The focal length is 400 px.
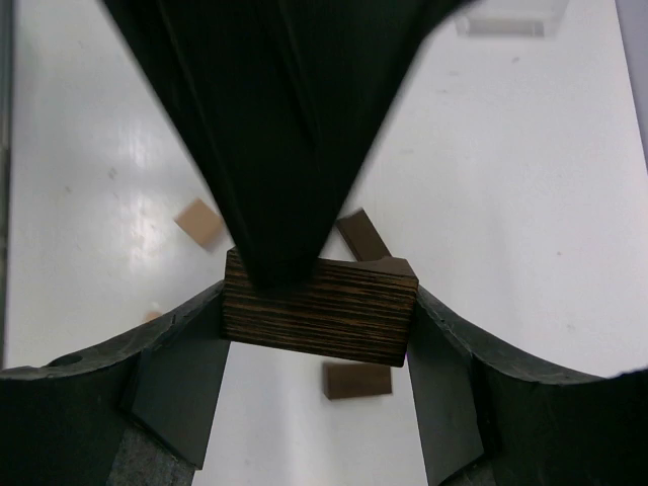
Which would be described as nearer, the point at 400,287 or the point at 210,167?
the point at 210,167

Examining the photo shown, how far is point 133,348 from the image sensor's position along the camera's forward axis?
3.30 inches

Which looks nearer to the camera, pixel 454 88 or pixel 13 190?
pixel 13 190

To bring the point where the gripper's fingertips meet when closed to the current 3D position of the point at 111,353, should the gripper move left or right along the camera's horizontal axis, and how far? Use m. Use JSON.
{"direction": "left", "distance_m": 0.040}

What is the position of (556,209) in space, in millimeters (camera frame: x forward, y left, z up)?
(452, -256, 36)

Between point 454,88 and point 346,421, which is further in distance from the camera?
point 454,88

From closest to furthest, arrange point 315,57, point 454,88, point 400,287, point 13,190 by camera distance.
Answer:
point 315,57 < point 400,287 < point 13,190 < point 454,88

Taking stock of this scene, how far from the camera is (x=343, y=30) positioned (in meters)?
0.069

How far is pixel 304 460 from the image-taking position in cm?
36.2

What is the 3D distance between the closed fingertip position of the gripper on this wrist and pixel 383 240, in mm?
266

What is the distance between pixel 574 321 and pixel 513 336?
7.8cm

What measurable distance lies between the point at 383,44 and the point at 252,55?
2.3cm

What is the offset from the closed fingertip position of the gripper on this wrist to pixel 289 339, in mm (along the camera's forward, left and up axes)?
(-25, 8, -12)

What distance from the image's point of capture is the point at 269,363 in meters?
0.370

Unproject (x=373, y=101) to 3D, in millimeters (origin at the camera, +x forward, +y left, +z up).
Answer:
(74, -8, 26)

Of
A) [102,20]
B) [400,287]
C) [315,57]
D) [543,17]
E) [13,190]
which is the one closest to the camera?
[315,57]

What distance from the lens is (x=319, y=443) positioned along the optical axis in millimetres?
367

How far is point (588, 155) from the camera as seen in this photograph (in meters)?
0.472

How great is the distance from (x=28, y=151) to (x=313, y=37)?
40.2 centimetres

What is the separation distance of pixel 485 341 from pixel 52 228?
0.391 metres

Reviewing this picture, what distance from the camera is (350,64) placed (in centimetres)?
7.2

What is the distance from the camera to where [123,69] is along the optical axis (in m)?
0.387

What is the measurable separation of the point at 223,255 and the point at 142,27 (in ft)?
1.059

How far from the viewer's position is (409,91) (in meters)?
0.440

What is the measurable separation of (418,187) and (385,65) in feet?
1.192

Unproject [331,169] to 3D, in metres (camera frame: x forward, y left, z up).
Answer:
(0.080, 0.000, 0.014)

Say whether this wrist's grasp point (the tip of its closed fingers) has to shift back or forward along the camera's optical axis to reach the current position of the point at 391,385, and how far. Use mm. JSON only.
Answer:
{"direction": "forward", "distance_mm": 210}
